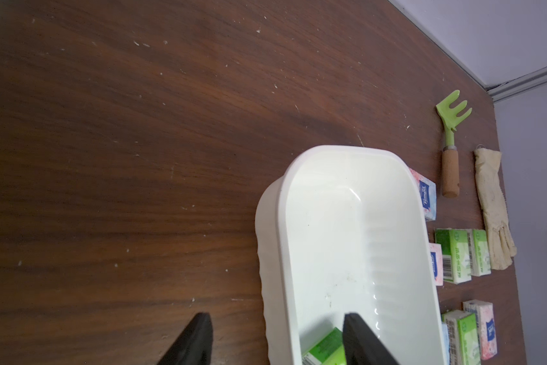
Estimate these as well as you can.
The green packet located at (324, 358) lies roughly 4.8 in from the fingertips.
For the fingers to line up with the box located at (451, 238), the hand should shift 10.0 in right.
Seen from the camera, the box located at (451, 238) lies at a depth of 12.8 in.
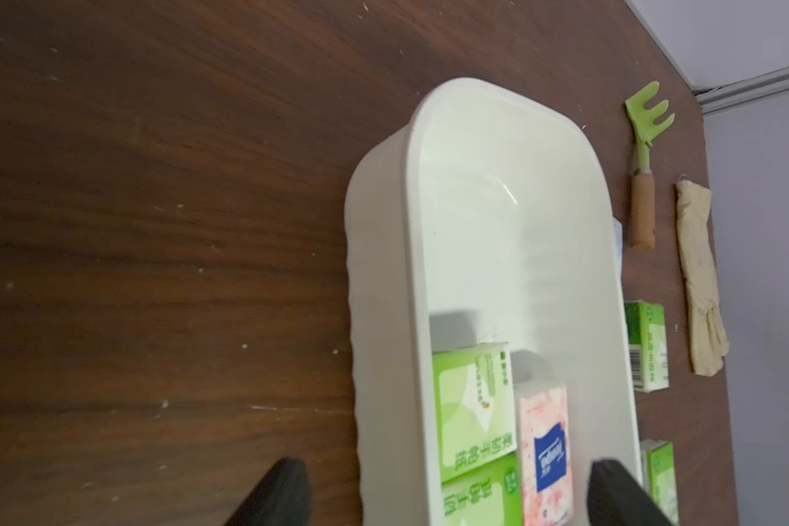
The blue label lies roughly 6.9 in from the fingertips.
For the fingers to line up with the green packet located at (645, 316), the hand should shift 6.7 in right.
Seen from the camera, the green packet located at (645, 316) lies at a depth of 15.2 in.
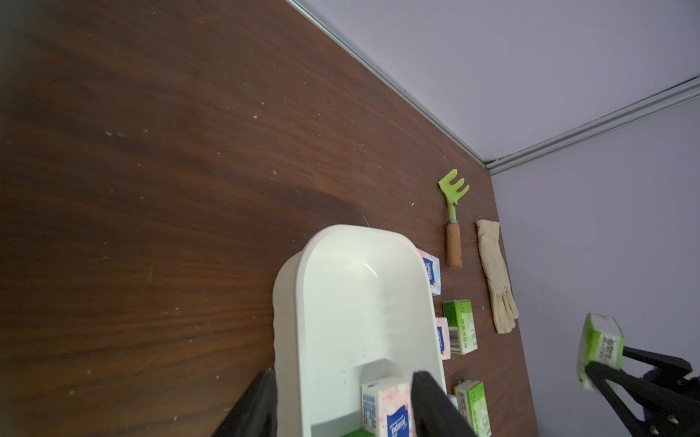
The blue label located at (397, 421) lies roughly 7.4 in from the fingertips.
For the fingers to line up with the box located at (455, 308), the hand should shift 6.5 in right.
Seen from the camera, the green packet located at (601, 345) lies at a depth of 10.8 in.
